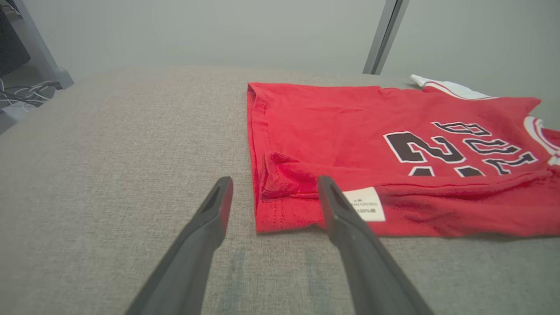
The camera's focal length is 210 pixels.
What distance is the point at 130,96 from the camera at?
It's 28.0 cm away.
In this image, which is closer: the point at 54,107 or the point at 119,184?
I'd say the point at 119,184.
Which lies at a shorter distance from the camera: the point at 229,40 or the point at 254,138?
Pretty sure it's the point at 254,138.
